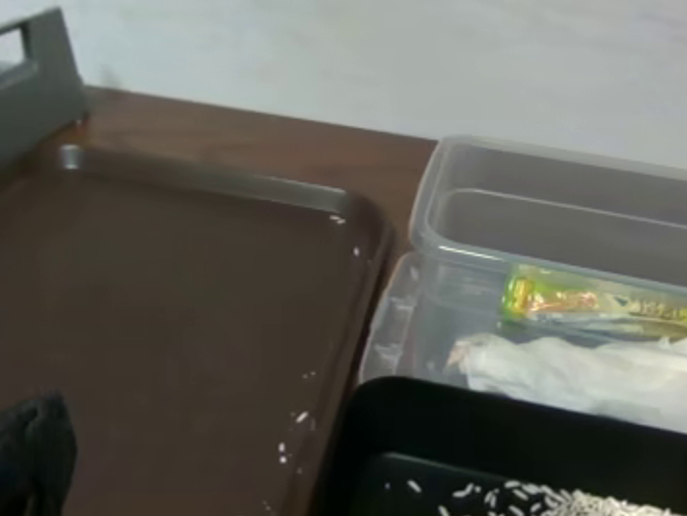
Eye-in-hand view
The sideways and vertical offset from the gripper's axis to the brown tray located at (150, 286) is 0.138 m to the left and 0.125 m down.
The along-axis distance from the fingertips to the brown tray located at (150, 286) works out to 0.257 m.
